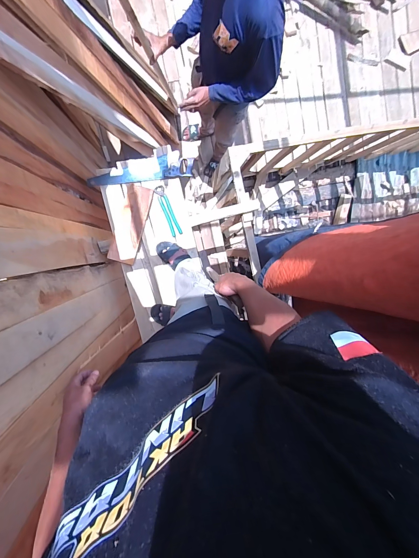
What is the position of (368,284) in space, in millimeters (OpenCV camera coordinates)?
(341, 11, 580)

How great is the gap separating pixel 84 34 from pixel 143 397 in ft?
4.369

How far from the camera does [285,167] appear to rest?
6.860 feet

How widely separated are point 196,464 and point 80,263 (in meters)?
1.017

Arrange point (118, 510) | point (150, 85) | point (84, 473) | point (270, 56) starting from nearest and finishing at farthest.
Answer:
point (118, 510) < point (84, 473) < point (270, 56) < point (150, 85)

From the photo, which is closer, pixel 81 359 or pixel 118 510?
pixel 118 510

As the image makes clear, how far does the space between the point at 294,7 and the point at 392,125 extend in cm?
135.1

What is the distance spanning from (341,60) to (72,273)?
2.567 metres

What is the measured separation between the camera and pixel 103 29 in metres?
1.177

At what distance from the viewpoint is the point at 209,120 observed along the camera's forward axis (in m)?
1.834

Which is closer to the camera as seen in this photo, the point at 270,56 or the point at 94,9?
the point at 270,56

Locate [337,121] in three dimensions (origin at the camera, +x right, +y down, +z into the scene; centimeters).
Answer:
(96.1, -118.4, 203.3)

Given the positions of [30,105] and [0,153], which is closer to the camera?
[0,153]

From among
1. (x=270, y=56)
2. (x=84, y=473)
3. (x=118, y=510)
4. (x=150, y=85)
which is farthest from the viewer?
(x=150, y=85)

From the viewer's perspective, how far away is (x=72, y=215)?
110.2 centimetres

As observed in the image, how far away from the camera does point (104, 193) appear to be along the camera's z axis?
4.134 feet

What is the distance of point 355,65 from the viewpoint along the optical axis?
211.2 centimetres

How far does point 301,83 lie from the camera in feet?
6.977

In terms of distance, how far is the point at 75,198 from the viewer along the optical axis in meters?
1.193

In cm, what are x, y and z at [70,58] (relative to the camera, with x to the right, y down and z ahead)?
(-43.1, -68.3, 83.7)

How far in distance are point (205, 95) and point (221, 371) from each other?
1199mm

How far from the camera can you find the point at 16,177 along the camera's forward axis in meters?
0.760

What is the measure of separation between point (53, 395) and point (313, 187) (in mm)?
2641
